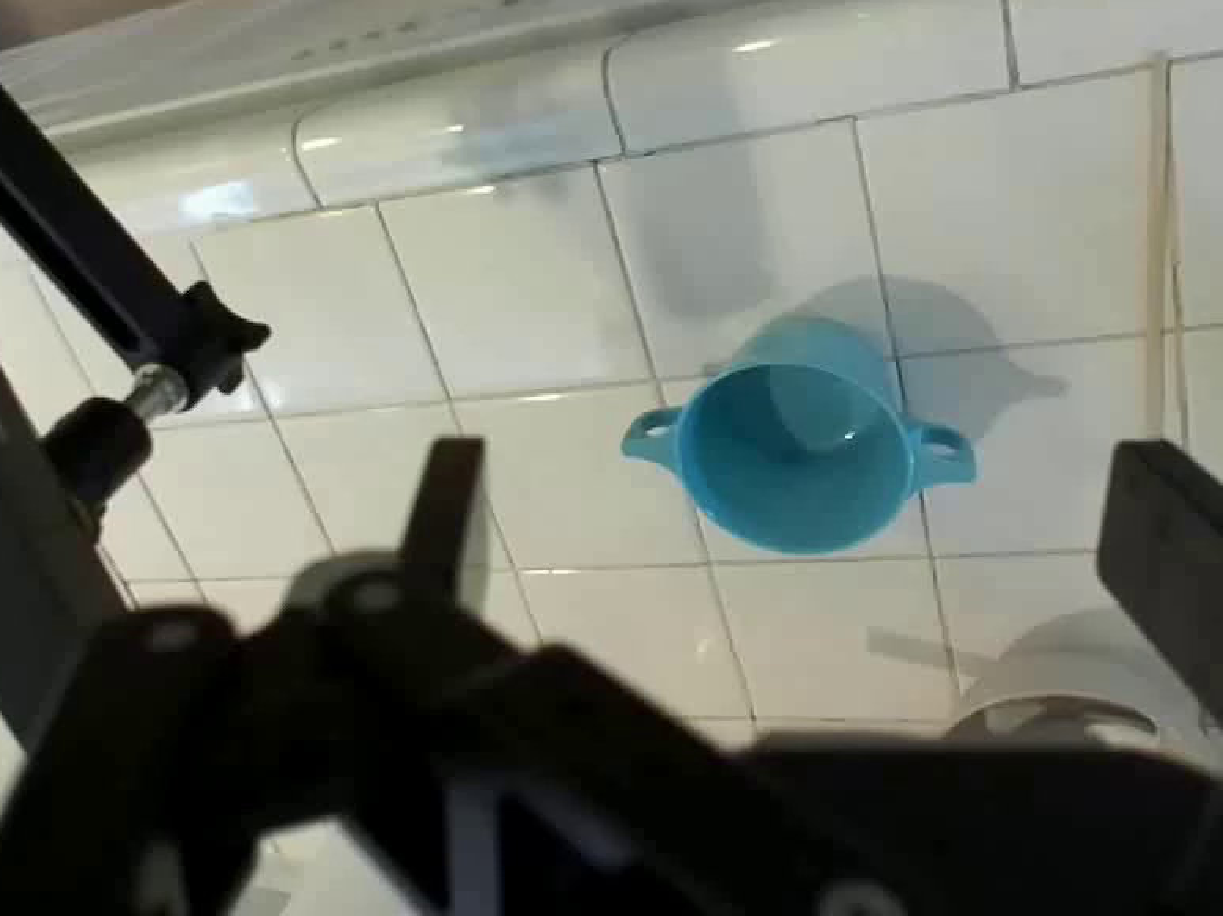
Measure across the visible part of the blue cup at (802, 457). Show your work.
Real size ~ 9.6 cm
Edges: (733, 359), (861, 541)
Size in the image = sqrt((861 - 733)**2 + (541 - 359)**2) = 223 px
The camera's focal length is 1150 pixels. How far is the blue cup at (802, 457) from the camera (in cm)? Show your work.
Distance = focal length * real size / size in the image = 1150 * 9.6 / 223 = 49.5 cm
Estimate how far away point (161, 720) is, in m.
0.096
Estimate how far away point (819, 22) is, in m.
0.430
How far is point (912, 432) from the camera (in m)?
0.477
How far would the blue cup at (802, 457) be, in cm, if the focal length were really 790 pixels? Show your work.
Distance = focal length * real size / size in the image = 790 * 9.6 / 223 = 34.0 cm
